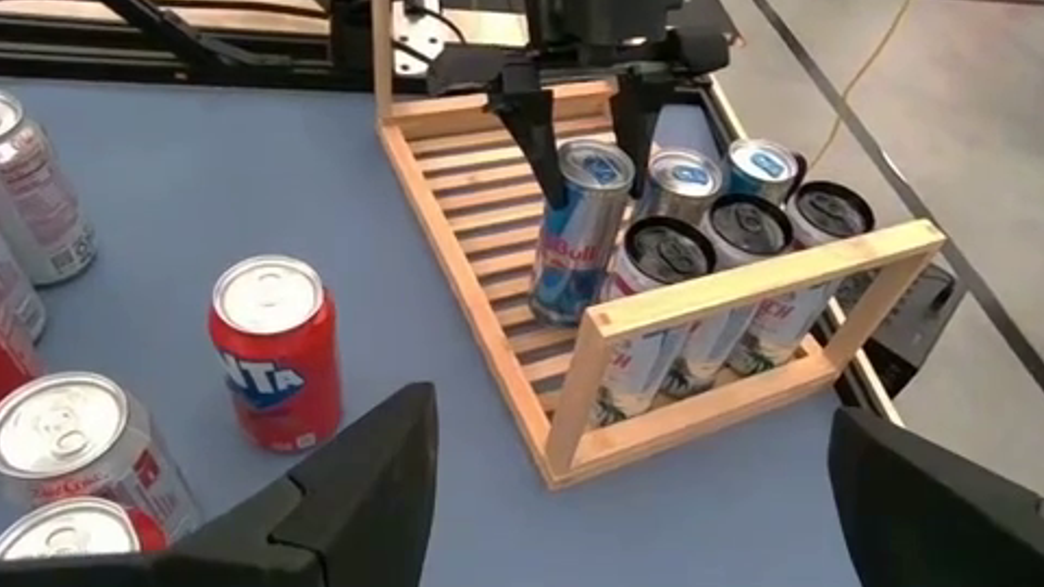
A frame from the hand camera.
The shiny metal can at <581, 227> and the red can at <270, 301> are 18.8 centimetres apart.
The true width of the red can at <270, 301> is 5.7 centimetres.
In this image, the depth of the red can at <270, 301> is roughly 37.1 centimetres.
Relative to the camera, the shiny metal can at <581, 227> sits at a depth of 45.3 centimetres.
